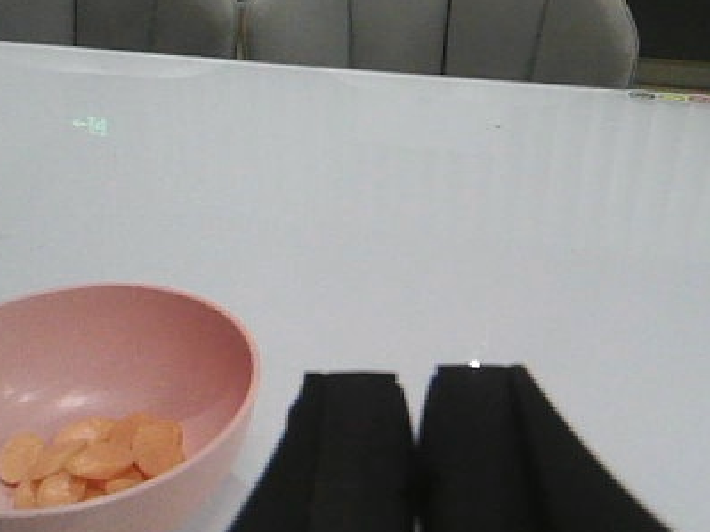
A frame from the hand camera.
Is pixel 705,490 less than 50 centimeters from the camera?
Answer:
yes
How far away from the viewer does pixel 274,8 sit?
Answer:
roughly 105.7 centimeters
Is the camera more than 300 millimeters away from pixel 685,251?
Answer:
yes
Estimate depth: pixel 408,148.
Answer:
roughly 69.2 centimeters
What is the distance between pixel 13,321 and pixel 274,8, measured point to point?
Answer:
roughly 76.0 centimeters
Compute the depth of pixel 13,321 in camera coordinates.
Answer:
roughly 37.7 centimeters
